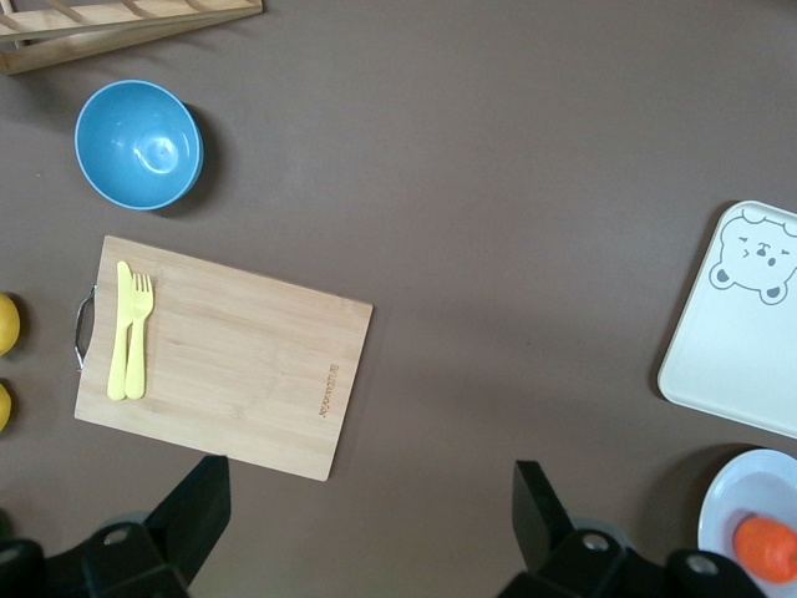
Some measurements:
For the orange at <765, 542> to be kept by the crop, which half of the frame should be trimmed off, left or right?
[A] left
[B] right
A
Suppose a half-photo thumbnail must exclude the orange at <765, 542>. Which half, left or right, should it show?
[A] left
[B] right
A
